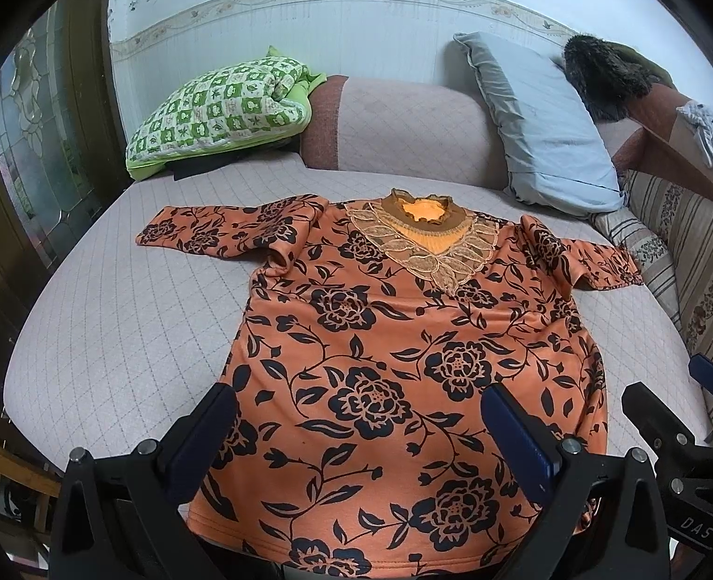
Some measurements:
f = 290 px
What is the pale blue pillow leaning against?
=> The padded backrest
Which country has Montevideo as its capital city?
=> Montevideo is the capital of Uruguay.
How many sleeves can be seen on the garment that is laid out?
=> Two sleeves can be seen.
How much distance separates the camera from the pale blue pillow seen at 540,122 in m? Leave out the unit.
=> 0.469
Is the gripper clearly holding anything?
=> No, its jaws are apart and nothing is clearly held between them.
